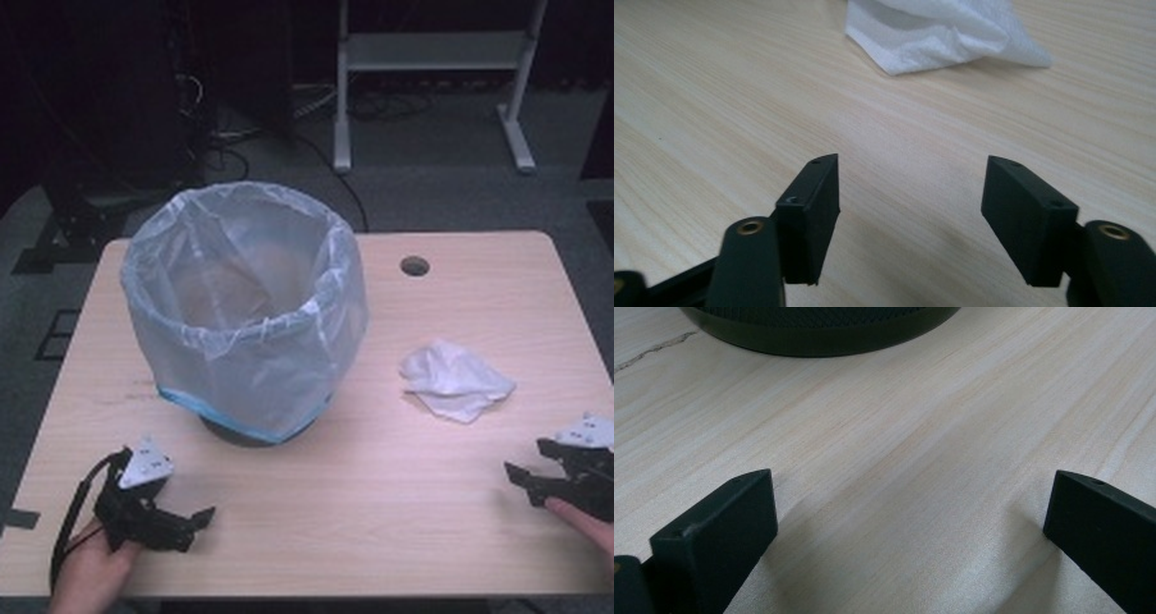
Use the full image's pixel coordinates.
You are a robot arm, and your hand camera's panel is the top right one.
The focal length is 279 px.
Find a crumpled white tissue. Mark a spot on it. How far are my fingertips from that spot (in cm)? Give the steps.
Where the fingertips would meet: pixel (906, 169), depth ≈ 11.2 cm
Crumpled white tissue: pixel (934, 31), depth ≈ 16.4 cm
Ahead = object depth - fingertip depth = 16.4 - 11.2 = 5.2 cm
Right of the fingertips ≈ 2.1 cm
Down from the fingertips ≈ -7.9 cm
Straight-line distance = sqrt(ahead^2 + right^2 + down^2) = sqrt(5.2^2 + 2.1^2 + (-7.9)^2) = 9.7 cm
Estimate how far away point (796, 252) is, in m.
0.067
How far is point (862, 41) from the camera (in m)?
0.178
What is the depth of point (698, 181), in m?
0.135
